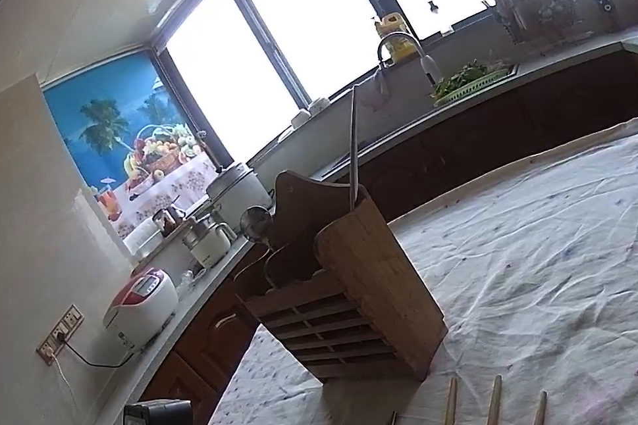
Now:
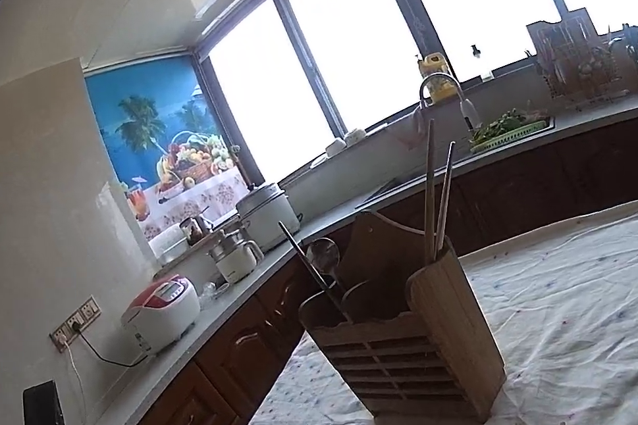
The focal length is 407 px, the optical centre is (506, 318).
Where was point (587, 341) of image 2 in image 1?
[531, 283]
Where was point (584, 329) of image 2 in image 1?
[529, 271]
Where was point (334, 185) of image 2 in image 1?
[302, 156]
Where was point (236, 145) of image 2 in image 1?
[202, 130]
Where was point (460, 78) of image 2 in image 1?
[420, 36]
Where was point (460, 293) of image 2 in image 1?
[381, 243]
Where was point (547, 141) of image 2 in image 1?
[508, 87]
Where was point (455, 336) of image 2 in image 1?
[377, 290]
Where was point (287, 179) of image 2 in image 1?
[255, 158]
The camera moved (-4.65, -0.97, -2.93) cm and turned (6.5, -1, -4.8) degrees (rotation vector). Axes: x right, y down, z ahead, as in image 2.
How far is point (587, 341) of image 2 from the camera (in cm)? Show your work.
In image 1: (531, 283)
Lens distortion: small
Without the rotation = (531, 283) rotated by (-6.5, 1, 4.8) degrees = (539, 332)
Parallax in x = 539 − 587 = -48 px
Pixels from centre = 539 − 506 = 33 px
Depth = (focal length × move right − pixels from centre × move ahead) ÷ parallax = (407 × (-4.65) − 33 × (-2.93)) ÷ (-48) = (-1892.55 − (-96.69)) ÷ (-48) = -1795.86 ÷ (-48) = 37.4 cm
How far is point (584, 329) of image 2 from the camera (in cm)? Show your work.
In image 1: (529, 271)
Lens distortion: small
Without the rotation = (529, 271) rotated by (-6.5, 1, 4.8) degrees = (538, 320)
Parallax in x = 538 − 584 = -46 px
Pixels from centre = 538 − 506 = 32 px
Depth = (focal length × move right − pixels from centre × move ahead) ÷ parallax = (407 × (-4.65) − 32 × (-2.93)) ÷ (-46) = (-1892.55 − (-93.76)) ÷ (-46) = -1798.79 ÷ (-46) = 39.1 cm
